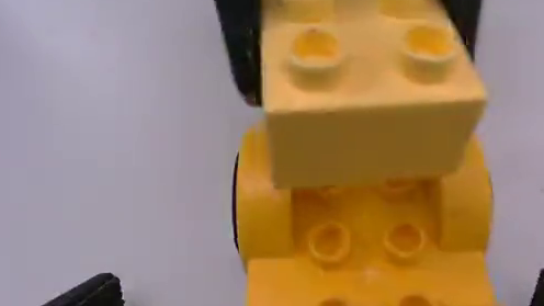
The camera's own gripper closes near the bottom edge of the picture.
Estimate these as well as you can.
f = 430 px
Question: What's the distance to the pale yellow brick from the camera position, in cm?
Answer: Approximately 6.4 centimetres

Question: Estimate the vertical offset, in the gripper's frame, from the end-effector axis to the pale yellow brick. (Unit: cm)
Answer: 5.3 centimetres up

